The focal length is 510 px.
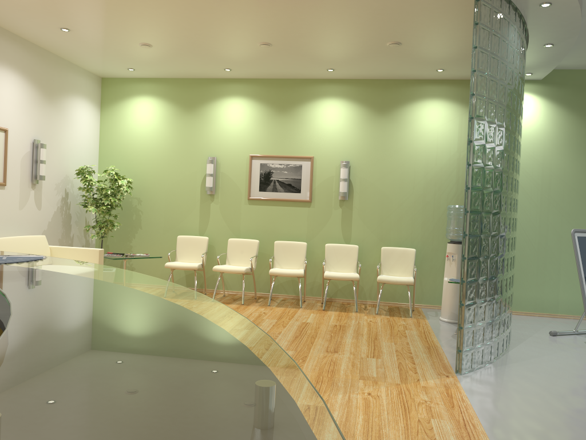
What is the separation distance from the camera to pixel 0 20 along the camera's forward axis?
19.0ft

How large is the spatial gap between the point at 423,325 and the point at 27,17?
5826 millimetres

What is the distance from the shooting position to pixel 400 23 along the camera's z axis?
5.33 meters

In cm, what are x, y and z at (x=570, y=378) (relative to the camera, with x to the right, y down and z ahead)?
(240, 137, 440)

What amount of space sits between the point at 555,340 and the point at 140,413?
6.31m

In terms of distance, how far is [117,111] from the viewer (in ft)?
26.8

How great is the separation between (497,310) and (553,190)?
3.20 metres

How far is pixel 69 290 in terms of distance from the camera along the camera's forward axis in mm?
1149

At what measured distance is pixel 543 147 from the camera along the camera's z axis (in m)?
7.19

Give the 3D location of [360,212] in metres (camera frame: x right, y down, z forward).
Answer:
(1.01, -0.12, 7.60)

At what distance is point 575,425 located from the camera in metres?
3.37

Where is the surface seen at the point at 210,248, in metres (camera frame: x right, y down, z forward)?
(-1.30, 0.45, 7.97)

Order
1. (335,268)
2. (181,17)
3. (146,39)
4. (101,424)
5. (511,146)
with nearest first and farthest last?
(101,424) < (511,146) < (181,17) < (146,39) < (335,268)

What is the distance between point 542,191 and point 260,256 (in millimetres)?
4211

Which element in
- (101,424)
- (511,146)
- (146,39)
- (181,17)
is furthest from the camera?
(146,39)

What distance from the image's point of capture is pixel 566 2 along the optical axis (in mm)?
4618

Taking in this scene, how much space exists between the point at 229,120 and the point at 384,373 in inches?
193

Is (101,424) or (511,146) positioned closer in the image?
(101,424)

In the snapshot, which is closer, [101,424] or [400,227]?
[101,424]

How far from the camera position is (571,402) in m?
3.81

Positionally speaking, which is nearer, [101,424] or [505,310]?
[101,424]

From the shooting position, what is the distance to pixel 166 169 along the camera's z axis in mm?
8065

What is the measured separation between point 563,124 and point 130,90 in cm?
653
